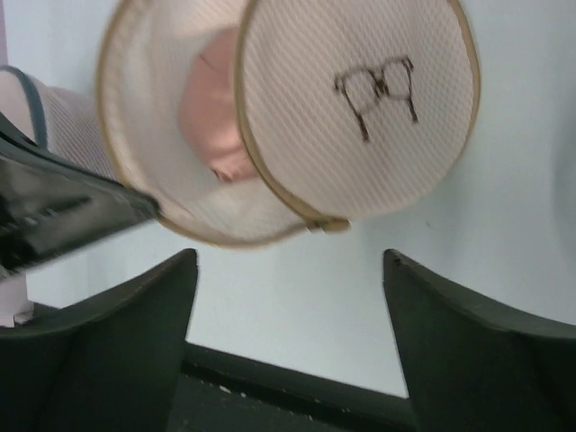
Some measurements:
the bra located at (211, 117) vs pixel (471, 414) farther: The bra located at (211, 117)
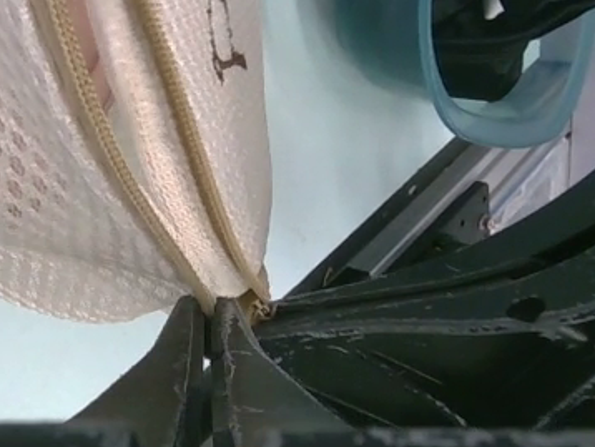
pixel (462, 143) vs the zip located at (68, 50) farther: Pixel (462, 143)
